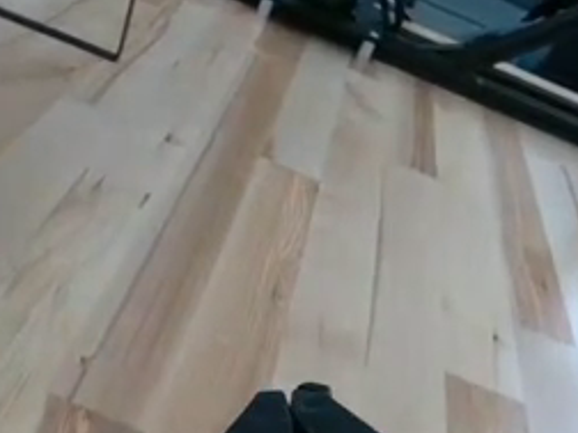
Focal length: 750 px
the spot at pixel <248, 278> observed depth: 39cm
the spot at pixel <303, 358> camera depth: 36cm
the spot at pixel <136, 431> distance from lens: 28cm
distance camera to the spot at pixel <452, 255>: 50cm
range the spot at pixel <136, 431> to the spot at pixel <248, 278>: 13cm
